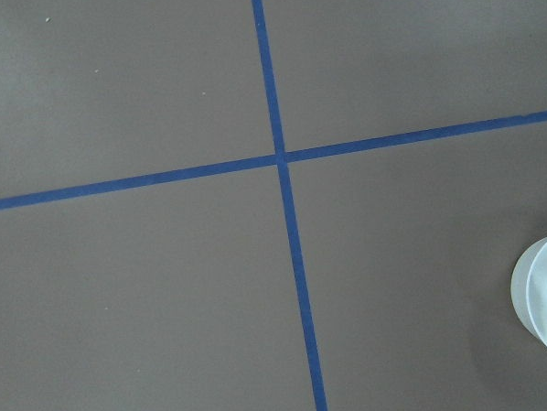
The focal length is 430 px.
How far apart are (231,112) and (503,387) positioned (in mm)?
348

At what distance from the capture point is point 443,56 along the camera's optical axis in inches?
16.00

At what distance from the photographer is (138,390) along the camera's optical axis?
1.213ft

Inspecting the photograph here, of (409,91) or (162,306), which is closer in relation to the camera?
(162,306)

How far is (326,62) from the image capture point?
0.404 metres

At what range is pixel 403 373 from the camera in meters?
0.375

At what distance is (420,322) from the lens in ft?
1.246

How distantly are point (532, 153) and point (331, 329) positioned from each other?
24.9cm

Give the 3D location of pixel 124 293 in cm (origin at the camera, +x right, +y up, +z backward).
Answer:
(-13.2, -7.8, -37.8)

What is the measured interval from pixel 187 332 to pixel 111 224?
119 millimetres

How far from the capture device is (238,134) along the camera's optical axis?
395mm

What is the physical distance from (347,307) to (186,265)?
14.9cm

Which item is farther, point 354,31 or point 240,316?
point 354,31

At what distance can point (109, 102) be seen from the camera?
1.300ft

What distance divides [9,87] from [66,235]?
150mm

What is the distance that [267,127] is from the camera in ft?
1.300

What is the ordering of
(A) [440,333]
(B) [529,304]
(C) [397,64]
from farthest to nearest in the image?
(C) [397,64] > (A) [440,333] > (B) [529,304]

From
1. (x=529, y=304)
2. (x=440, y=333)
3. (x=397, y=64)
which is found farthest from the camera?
(x=397, y=64)

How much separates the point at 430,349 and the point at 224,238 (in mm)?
208

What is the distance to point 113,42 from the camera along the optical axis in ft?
1.320

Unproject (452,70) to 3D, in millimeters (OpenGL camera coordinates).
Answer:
(170, 129, -405)

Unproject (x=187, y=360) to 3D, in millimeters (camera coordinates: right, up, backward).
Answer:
(-76, -136, -373)

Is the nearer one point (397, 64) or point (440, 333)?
point (440, 333)
